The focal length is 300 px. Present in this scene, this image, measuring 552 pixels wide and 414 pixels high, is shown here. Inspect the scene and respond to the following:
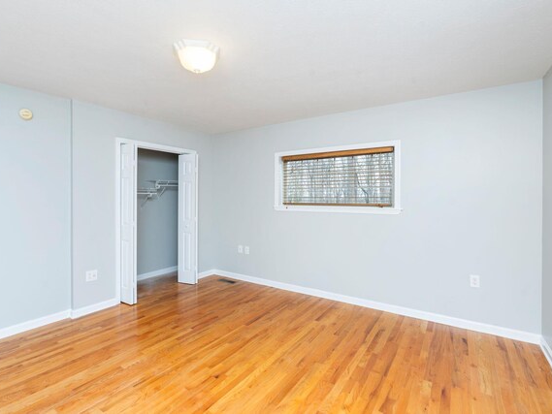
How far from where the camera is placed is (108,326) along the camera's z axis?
2963 millimetres

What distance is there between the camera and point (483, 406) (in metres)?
1.93

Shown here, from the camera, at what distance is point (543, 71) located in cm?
254

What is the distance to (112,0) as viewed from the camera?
1.57 m

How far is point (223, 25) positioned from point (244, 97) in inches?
50.8

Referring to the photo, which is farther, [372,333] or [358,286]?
[358,286]

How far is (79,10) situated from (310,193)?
308 cm

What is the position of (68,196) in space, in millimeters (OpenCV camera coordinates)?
(-2255, -115, 3143)

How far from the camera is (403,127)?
3.35m

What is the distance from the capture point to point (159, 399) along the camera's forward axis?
189cm

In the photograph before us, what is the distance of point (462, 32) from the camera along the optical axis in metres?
1.96

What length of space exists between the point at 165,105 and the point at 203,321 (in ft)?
7.97

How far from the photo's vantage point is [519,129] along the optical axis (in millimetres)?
2797

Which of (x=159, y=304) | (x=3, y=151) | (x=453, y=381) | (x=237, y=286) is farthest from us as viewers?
(x=237, y=286)

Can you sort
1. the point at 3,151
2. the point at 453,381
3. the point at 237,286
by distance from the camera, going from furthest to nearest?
the point at 237,286
the point at 3,151
the point at 453,381

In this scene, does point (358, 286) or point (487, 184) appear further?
point (358, 286)

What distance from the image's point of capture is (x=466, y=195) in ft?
9.92

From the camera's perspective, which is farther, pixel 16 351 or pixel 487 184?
pixel 487 184

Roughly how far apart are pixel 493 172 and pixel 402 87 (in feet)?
3.87

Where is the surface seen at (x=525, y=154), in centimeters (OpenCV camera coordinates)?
(225, -47, 278)

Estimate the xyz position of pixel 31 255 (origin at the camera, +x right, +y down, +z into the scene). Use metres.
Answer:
(-2.43, 0.48, 2.86)

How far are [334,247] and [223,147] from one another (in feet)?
7.88

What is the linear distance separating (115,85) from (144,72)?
1.61 feet
